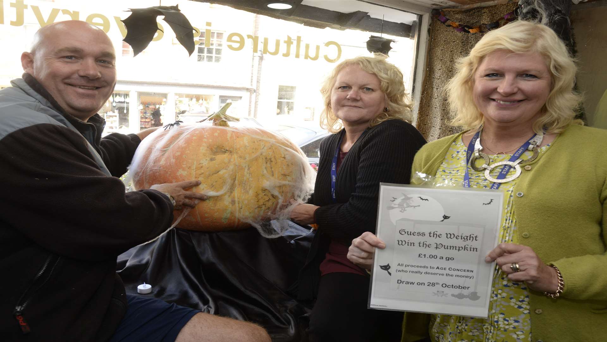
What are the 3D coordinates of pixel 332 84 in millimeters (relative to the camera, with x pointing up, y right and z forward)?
(384, 128, 1880)

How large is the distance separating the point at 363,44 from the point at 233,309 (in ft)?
6.01

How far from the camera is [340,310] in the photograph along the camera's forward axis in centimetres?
151

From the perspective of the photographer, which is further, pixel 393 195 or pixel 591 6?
pixel 591 6

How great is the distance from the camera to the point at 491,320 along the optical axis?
1.20 metres

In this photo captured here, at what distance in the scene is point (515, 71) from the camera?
1.22 meters

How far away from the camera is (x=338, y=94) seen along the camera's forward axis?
5.80 feet

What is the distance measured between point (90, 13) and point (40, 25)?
21 centimetres

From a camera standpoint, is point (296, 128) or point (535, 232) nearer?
point (535, 232)

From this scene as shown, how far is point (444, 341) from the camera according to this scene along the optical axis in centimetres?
132

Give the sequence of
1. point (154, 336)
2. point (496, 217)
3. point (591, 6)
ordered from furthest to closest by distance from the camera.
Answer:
point (591, 6) → point (154, 336) → point (496, 217)

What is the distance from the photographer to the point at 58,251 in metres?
1.12

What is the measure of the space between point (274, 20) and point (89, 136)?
1323 millimetres

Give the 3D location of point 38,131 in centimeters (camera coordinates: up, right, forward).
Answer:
(10, -69, 111)

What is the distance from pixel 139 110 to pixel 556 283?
6.37ft

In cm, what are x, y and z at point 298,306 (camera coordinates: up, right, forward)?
(-51, -2, 160)

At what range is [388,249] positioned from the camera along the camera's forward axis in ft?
3.64

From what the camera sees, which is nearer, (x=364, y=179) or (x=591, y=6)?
(x=364, y=179)

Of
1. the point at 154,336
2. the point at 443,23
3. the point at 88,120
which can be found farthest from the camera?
the point at 443,23

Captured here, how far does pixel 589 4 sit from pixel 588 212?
1472 millimetres

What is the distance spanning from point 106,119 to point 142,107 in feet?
0.60

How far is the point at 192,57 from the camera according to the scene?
221 cm

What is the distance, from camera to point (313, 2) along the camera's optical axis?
7.82 feet
